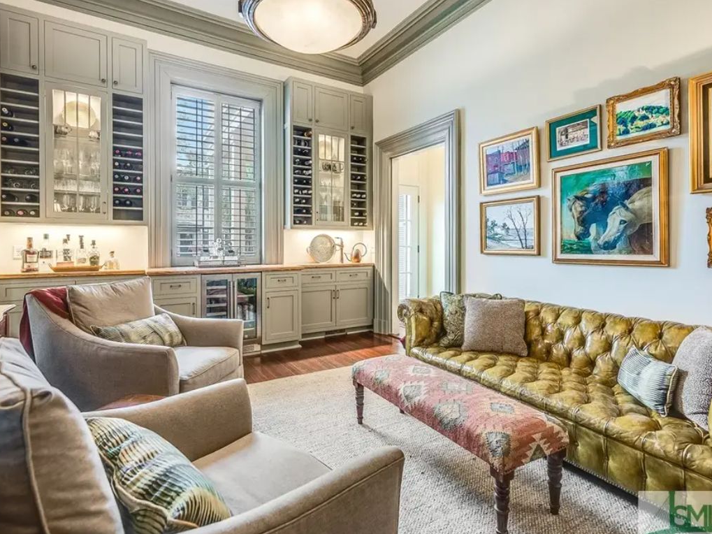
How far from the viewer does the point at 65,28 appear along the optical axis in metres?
3.70

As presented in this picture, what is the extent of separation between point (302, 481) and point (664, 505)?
1.63 metres

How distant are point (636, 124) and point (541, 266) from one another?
1245 millimetres

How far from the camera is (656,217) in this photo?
101 inches

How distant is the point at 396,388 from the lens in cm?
224

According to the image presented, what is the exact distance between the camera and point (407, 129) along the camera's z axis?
4871 millimetres

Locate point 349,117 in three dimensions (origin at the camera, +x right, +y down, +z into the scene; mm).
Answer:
(-91, -2135, 5417)

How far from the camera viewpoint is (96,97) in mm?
3859

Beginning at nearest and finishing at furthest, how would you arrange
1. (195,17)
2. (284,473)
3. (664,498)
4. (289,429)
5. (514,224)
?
(284,473) < (664,498) < (289,429) < (514,224) < (195,17)

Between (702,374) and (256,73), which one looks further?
(256,73)

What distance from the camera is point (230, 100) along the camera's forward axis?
481 cm

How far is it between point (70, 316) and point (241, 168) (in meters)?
3.02

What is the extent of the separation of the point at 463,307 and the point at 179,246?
331 cm

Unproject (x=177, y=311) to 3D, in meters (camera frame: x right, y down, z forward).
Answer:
(-1.89, 0.47, 4.00)

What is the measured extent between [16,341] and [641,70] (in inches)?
146

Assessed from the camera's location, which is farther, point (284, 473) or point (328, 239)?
point (328, 239)

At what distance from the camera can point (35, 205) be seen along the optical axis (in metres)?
3.63

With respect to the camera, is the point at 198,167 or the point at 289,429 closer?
the point at 289,429

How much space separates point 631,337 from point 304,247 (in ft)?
12.8

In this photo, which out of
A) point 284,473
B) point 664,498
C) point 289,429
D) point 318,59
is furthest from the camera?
point 318,59

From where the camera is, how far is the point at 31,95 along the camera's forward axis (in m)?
3.59

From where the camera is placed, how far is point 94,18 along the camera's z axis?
401 cm

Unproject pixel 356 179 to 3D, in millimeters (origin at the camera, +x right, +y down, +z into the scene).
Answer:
(-1, -1280, 5549)
